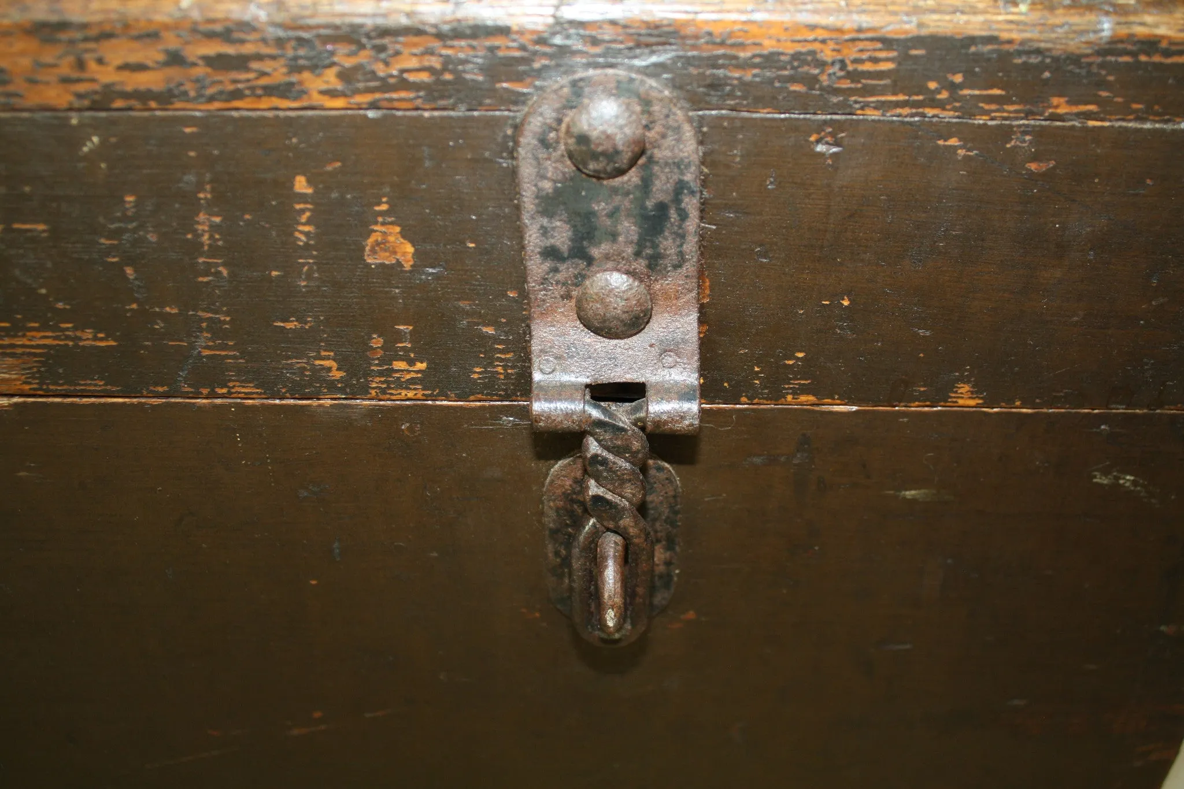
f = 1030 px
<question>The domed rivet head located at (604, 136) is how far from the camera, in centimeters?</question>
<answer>24.2 cm.</answer>
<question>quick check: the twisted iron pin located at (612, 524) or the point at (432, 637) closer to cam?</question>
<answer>The twisted iron pin located at (612, 524).</answer>
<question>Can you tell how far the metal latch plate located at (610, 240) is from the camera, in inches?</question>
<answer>10.1 in.</answer>
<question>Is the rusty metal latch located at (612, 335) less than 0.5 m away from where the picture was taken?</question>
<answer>Yep.</answer>
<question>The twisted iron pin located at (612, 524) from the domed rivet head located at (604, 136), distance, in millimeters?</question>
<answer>100 mm.</answer>
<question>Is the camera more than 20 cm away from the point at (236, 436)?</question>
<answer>Yep.</answer>
